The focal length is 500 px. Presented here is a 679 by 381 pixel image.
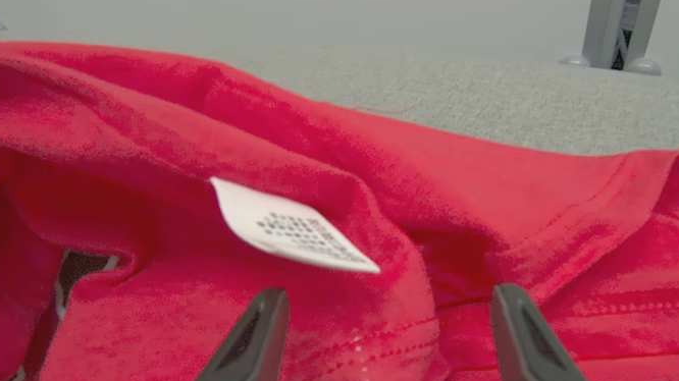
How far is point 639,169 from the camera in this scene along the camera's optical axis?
0.503ft

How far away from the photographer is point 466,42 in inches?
23.66

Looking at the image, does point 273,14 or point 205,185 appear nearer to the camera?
point 205,185

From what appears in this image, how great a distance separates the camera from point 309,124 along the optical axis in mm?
134

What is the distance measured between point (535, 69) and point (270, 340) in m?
0.272

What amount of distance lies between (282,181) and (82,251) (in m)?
0.056

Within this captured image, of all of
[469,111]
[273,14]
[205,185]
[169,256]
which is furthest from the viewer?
[273,14]

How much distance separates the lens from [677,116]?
0.814 feet

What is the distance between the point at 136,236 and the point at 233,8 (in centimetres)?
64.9

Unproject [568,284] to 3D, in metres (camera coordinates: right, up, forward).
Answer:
(0.059, -0.025, 0.127)

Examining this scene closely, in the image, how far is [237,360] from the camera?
0.275 feet

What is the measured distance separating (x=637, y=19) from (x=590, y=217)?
1.627ft

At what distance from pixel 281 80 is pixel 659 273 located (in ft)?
0.804

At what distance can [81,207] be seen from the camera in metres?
0.122

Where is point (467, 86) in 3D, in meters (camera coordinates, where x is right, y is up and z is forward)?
(0.074, 0.060, 0.294)

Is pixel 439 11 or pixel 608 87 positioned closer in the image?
pixel 608 87

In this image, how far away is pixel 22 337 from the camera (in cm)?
13.7

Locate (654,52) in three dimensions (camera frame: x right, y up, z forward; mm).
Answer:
(338, 150, 528)

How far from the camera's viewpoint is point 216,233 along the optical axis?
5.03 inches

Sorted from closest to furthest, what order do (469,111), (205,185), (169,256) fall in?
(205,185), (169,256), (469,111)

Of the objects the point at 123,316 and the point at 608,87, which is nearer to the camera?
the point at 123,316

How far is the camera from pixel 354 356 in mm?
106

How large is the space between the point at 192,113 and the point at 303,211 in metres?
0.032
